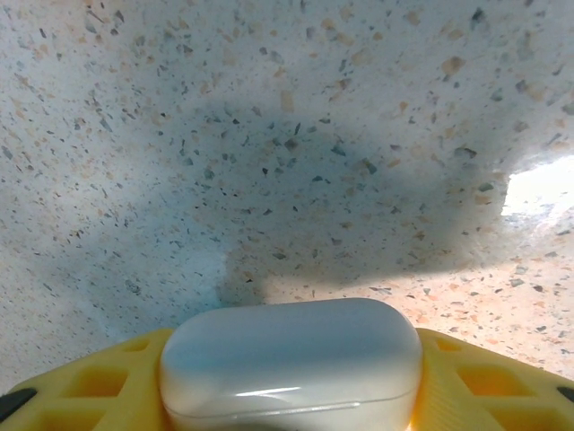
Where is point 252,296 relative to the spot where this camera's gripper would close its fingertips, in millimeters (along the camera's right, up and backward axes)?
(-15, 5, -42)

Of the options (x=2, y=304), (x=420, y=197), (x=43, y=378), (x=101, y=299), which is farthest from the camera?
(x=2, y=304)

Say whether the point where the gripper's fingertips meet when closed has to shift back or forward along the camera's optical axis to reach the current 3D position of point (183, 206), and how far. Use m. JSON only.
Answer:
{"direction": "forward", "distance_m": 0.025}

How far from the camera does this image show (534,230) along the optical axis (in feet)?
0.28

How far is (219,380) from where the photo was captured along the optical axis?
0.212 feet

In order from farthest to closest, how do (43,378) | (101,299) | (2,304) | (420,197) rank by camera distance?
1. (2,304)
2. (101,299)
3. (420,197)
4. (43,378)

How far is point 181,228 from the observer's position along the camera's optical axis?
0.12 meters

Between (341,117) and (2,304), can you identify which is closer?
(341,117)

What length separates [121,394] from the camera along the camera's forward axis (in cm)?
6.2

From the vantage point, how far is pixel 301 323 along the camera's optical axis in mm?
72

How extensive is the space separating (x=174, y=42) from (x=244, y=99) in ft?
0.07

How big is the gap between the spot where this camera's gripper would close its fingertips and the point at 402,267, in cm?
4.0

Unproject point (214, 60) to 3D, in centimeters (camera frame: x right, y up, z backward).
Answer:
(-1.8, 3.9, -8.5)

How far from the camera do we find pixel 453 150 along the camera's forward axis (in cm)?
8.0

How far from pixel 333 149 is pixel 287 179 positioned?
0.64 inches

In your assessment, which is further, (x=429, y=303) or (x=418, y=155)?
(x=429, y=303)

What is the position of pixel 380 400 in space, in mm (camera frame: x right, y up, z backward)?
(18, -35, -67)

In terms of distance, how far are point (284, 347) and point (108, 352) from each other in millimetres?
40

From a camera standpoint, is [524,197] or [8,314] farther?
[8,314]

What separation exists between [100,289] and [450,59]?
0.17 metres

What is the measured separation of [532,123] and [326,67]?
0.04 metres

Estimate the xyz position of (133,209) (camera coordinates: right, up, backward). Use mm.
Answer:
(-56, 3, -127)

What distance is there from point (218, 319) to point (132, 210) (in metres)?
0.07

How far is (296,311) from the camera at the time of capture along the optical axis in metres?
0.08

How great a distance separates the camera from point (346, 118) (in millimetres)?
83

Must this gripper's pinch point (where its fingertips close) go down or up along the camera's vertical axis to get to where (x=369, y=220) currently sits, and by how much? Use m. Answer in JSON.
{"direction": "up", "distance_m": 0.034}

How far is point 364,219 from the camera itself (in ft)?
0.32
